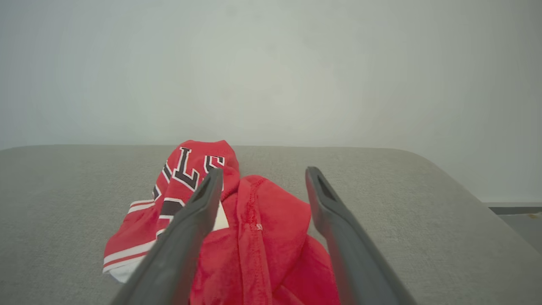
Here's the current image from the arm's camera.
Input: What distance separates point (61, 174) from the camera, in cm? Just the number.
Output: 34.2
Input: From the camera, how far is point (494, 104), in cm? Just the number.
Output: 55.8
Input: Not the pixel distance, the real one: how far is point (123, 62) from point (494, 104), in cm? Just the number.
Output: 102.4
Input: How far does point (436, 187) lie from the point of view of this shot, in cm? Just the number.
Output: 34.9
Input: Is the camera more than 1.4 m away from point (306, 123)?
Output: No.
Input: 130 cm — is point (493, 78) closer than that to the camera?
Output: Yes.
